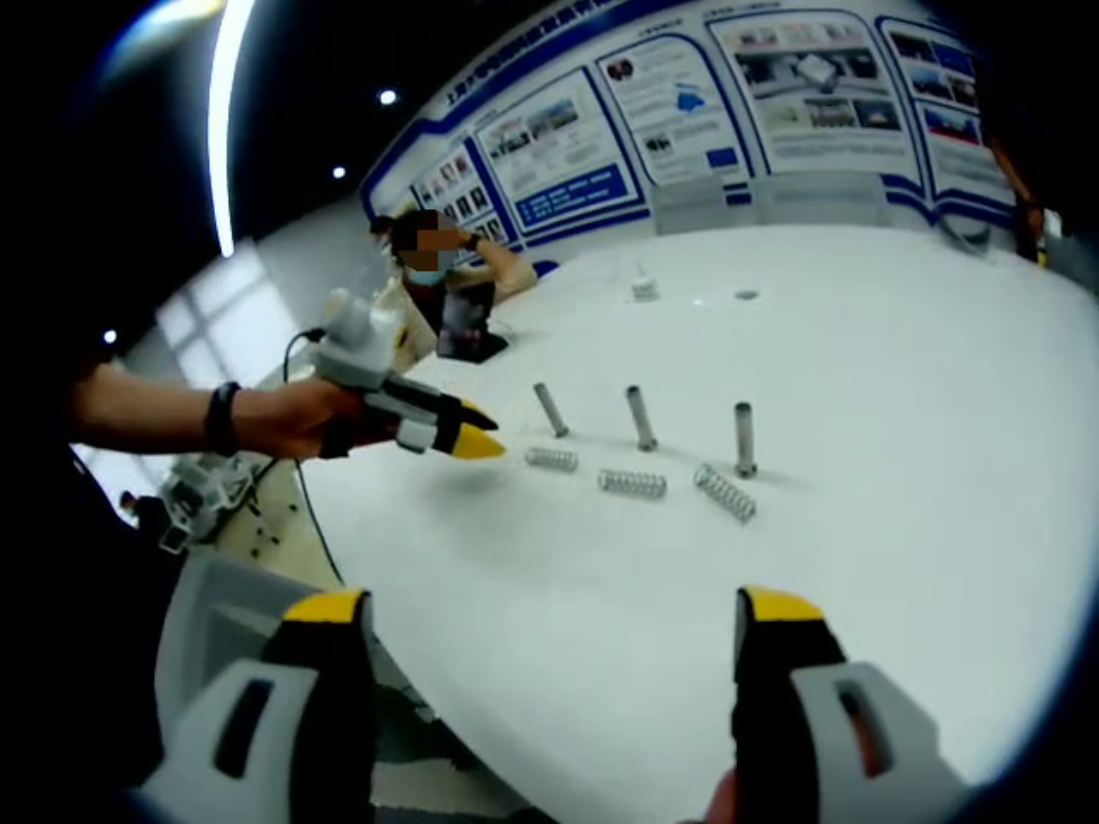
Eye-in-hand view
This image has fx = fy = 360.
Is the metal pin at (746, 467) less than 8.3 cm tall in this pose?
yes
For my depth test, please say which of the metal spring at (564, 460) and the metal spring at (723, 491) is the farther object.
metal spring at (564, 460)
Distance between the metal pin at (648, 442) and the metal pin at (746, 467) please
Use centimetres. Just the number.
8.5
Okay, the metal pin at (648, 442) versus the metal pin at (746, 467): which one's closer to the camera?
metal pin at (746, 467)
